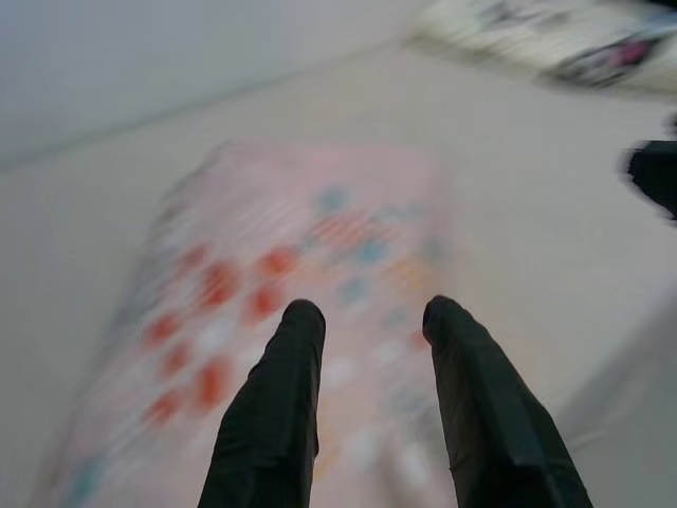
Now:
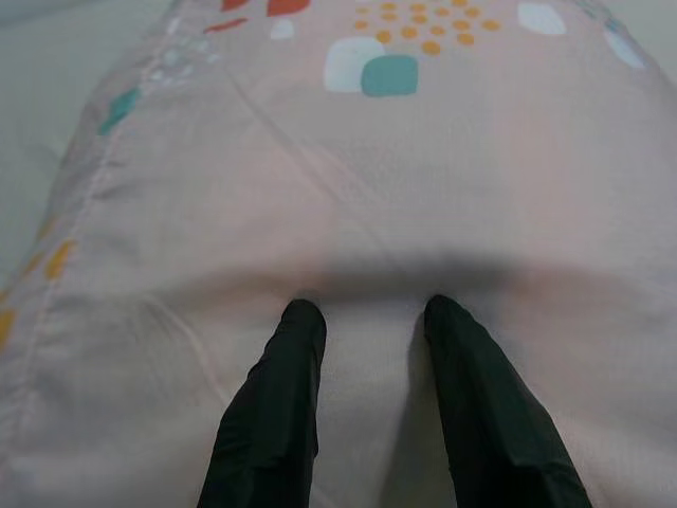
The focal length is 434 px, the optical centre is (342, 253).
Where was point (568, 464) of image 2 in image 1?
on the gripper
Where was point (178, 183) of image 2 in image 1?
out of view
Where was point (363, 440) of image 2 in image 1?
out of view
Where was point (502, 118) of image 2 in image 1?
out of view
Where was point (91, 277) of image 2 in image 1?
out of view
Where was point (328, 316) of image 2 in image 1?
out of view
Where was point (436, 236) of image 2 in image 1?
out of view
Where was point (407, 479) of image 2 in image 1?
out of view
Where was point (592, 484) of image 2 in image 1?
out of view
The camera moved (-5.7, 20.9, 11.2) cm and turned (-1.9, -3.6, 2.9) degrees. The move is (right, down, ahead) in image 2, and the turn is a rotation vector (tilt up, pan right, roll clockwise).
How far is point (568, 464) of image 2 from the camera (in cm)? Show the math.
In image 1: it moves with the camera, so can't triangulate
Depth by eye: about 6.1 cm
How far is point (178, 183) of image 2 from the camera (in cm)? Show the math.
In image 1: out of view, so can't triangulate
Depth by eye: about 13.1 cm
